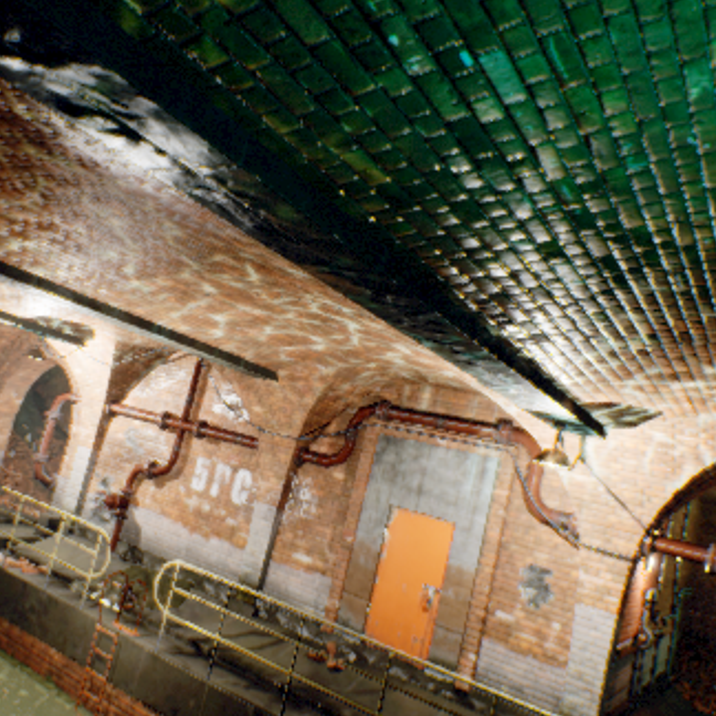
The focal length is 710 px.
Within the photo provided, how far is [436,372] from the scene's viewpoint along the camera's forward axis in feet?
32.2

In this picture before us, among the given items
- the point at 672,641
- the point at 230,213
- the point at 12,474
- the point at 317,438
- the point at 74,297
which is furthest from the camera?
the point at 12,474

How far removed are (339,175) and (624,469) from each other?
7.14 meters

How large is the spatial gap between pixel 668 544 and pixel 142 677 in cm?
727

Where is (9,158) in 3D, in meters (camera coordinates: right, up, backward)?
(-2.51, 1.44, -4.81)

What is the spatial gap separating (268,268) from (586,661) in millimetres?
6670

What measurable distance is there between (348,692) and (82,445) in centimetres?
794

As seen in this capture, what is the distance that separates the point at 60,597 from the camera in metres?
11.2

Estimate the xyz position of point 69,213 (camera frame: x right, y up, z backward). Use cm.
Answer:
(-252, 126, -586)

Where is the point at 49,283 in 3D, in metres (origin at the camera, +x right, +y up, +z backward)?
(-3.50, 0.84, -7.61)

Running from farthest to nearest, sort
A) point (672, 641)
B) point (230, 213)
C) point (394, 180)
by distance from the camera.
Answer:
point (672, 641)
point (230, 213)
point (394, 180)

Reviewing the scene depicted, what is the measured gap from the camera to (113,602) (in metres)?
11.5

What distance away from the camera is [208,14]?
2192mm

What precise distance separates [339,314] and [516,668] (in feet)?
18.6

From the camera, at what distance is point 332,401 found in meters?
11.7

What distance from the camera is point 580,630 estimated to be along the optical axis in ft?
31.0

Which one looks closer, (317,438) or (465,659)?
(465,659)

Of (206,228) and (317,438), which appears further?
(317,438)

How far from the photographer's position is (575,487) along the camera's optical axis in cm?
956

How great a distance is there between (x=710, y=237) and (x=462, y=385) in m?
6.73

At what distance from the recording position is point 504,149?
2.96 metres

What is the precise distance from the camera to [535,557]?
10.1 meters

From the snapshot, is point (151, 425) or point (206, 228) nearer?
point (206, 228)
